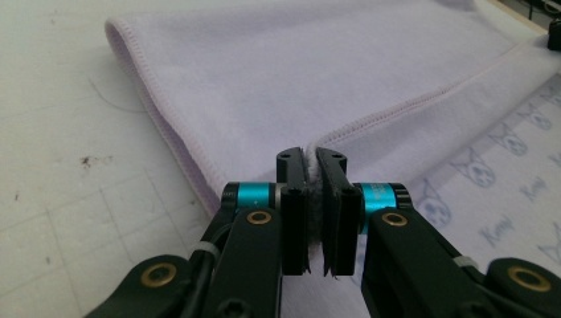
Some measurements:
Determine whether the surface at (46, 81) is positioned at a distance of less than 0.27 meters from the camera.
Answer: yes
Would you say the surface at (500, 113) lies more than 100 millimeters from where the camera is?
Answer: yes
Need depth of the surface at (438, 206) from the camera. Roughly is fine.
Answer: I'd estimate 16 centimeters.
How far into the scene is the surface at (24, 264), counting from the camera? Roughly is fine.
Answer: That's 10 centimeters.
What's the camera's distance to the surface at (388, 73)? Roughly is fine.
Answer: It's 22 centimeters away.
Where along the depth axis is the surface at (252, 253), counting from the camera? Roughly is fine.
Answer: Depth: 6 centimeters.
